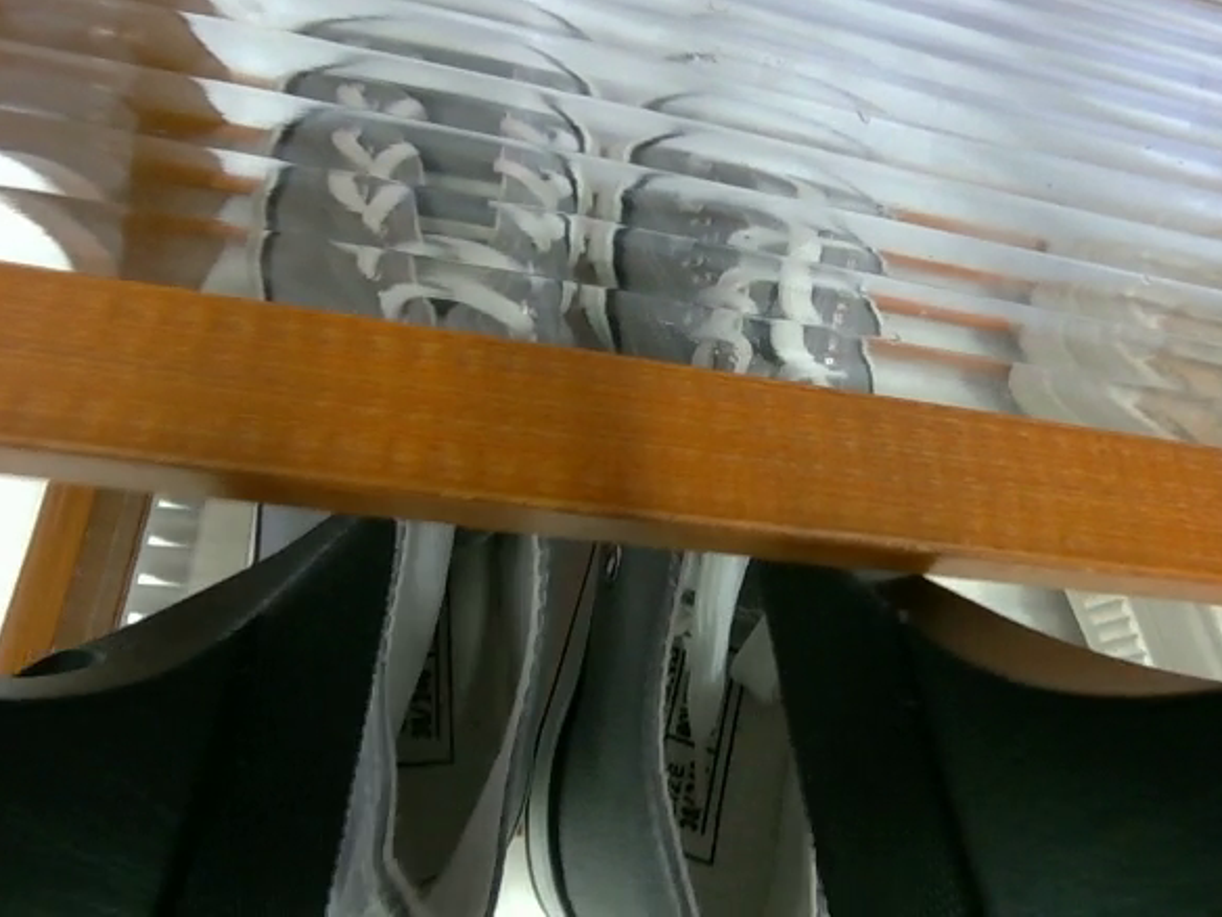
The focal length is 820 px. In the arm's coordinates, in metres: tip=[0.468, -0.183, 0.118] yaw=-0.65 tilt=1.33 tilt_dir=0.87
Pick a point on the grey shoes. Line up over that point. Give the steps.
Grey shoes: pixel (469, 627)
Spot straight below the gripper: (573, 519)
Offset right in the image ≈ -0.015 m
Offset up in the image ≈ -0.014 m
Image right, in the arm's axes = (cos(yaw), sin(yaw)) = (cos(-0.65), sin(-0.65)) = (0.796, -0.605)
Image up, in the arm's axes = (-sin(yaw), cos(yaw)) = (0.605, 0.796)
Move = offset right × image right + offset up × image up = -0.015 × (0.796, -0.605) + (-0.014) × (0.605, 0.796) = (-0.020, -0.002) m
Goal = tip + move = (0.468, -0.183) + (-0.020, -0.002) = (0.448, -0.185) m
Distance to move = √((-0.020)² + (-0.002)²) = 0.02010 m
Lined up already (within 0.02 m)? 0.02010 ≥ 0.02, so no
